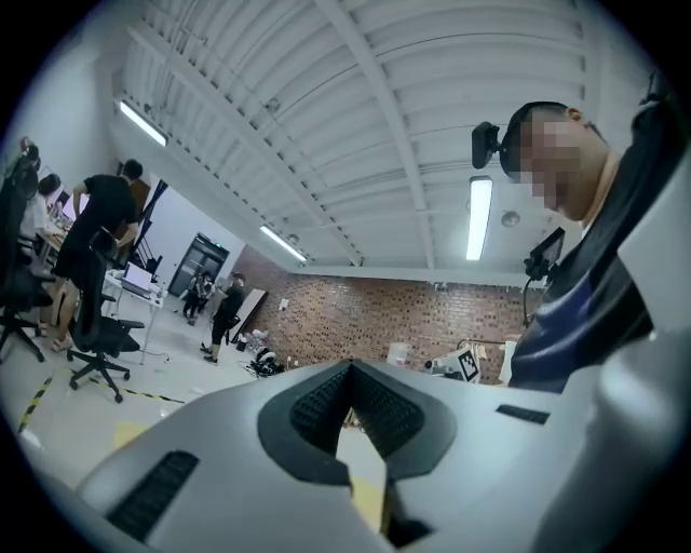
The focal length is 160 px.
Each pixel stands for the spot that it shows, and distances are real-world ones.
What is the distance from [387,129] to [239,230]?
3333 mm

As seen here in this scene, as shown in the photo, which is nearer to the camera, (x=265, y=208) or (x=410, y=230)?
(x=410, y=230)

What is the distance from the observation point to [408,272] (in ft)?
9.012

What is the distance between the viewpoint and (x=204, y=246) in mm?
5878

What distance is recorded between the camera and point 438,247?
231.0cm

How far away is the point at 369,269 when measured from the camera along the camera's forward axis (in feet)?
10.506

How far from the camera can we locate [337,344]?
2772mm

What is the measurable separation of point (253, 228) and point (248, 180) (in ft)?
4.014

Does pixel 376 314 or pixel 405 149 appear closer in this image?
pixel 405 149

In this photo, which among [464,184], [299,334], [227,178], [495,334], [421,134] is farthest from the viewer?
[299,334]

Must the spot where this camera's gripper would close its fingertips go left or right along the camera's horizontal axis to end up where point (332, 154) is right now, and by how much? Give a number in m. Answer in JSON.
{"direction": "left", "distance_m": 0.181}

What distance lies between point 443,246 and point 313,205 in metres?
2.019

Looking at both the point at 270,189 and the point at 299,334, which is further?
the point at 299,334

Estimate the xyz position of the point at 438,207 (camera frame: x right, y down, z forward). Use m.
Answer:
(1.072, -0.822, 1.707)

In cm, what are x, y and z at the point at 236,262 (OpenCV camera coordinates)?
(-543.6, -69.5, 707.9)

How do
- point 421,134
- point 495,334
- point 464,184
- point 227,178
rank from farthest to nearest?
point 227,178
point 495,334
point 464,184
point 421,134

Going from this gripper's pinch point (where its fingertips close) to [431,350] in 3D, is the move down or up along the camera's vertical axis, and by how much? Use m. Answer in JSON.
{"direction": "down", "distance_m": 0.967}

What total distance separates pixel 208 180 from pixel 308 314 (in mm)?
3220

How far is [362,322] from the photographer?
108.13 inches

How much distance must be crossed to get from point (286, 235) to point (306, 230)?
899 millimetres

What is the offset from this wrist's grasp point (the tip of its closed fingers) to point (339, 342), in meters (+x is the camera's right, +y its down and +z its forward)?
(-0.161, 1.110, 2.655)

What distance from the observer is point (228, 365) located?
2.247 meters

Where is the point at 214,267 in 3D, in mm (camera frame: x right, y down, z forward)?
(-6210, -459, 6337)

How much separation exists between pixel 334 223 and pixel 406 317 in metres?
1.839

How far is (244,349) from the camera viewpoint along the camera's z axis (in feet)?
11.234

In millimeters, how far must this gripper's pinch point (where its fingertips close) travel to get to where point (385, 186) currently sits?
1956

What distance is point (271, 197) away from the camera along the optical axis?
93.53 inches
